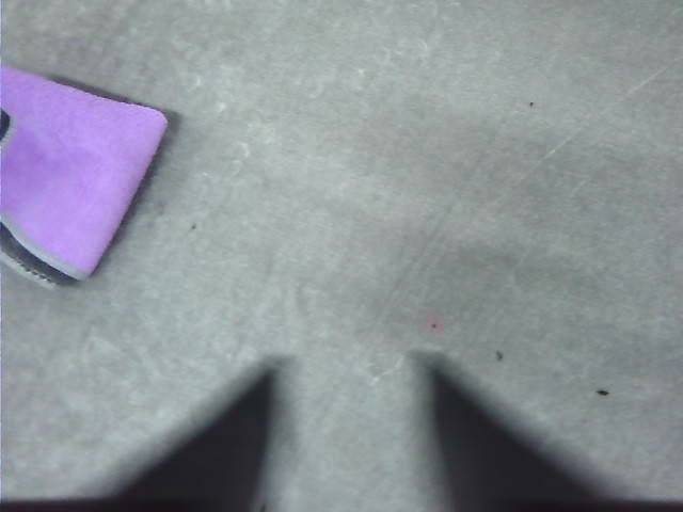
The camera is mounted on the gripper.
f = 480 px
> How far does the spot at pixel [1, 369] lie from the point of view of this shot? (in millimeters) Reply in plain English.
The spot at pixel [1, 369] lies at roughly 290 millimeters from the camera.
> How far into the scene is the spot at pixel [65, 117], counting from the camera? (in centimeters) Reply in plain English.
The depth of the spot at pixel [65, 117] is 27.7 centimeters.
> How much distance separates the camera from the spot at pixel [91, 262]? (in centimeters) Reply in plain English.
The estimated depth of the spot at pixel [91, 262] from the camera is 27.8 centimeters.
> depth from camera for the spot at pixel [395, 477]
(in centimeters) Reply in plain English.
The spot at pixel [395, 477] sits 24.8 centimeters from the camera.
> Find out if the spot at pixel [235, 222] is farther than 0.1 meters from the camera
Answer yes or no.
yes
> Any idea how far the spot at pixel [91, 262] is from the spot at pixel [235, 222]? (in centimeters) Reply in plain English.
Taking depth into account, the spot at pixel [91, 262] and the spot at pixel [235, 222] are 8.4 centimeters apart.
